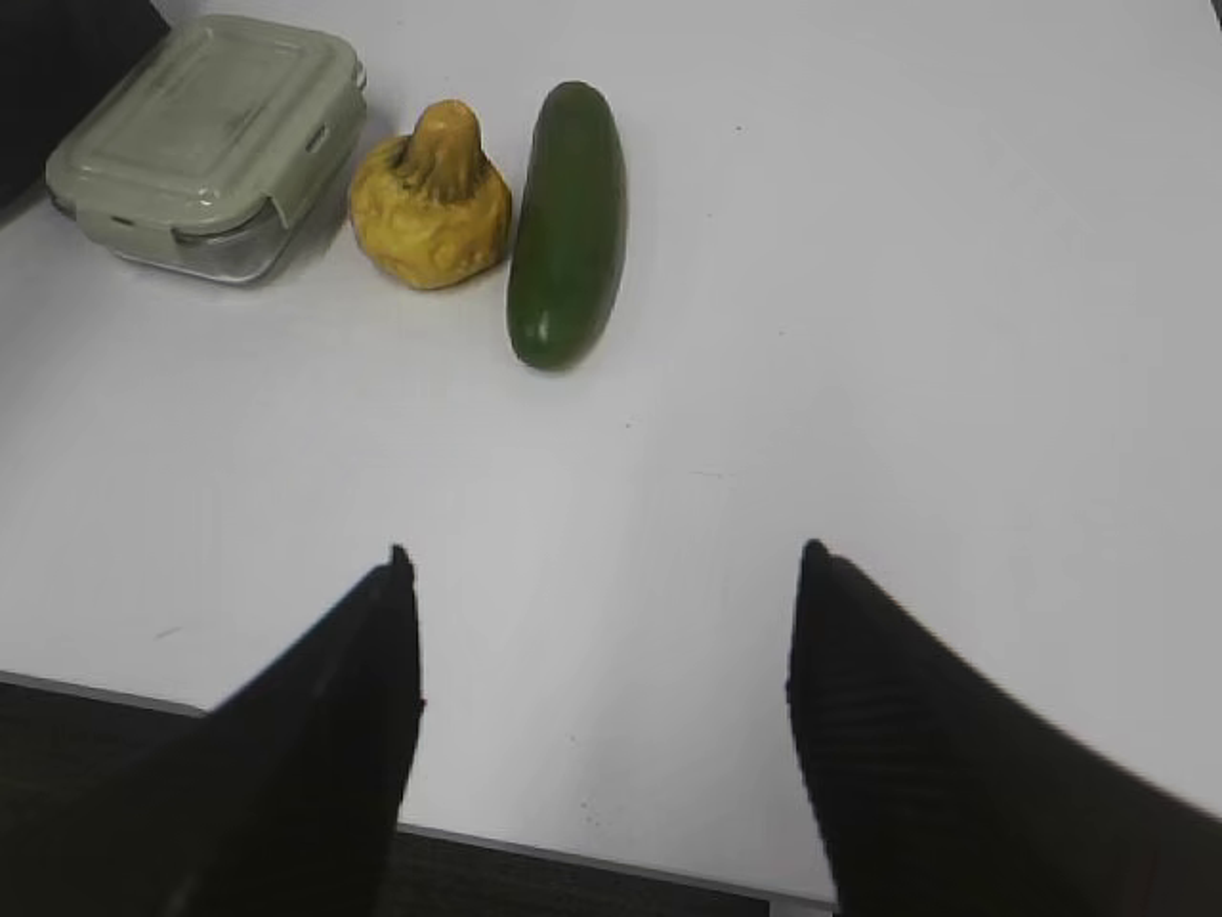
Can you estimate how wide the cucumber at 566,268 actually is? Maybe 2.0in.
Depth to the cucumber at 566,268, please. It's 15.9in away.
